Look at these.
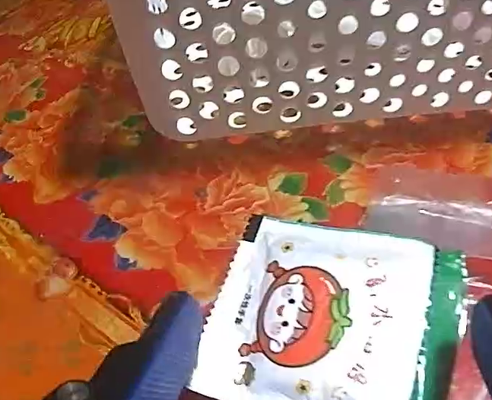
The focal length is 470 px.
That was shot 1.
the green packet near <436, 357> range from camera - 12.1 cm
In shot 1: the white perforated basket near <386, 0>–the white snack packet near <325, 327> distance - 11.5 cm
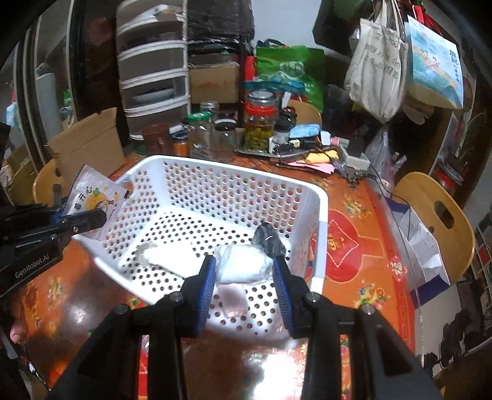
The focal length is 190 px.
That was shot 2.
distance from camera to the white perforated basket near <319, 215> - 20.4 cm
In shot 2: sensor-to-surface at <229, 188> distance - 30.1 cm
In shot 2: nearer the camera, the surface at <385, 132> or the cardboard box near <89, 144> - The cardboard box near <89, 144>
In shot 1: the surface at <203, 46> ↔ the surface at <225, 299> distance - 9.2 cm
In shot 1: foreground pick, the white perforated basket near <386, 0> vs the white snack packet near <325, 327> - The white snack packet
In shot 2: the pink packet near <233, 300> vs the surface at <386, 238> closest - The pink packet near <233, 300>
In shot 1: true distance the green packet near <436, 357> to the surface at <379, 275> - 3.1 cm
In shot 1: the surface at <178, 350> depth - 10.4 cm
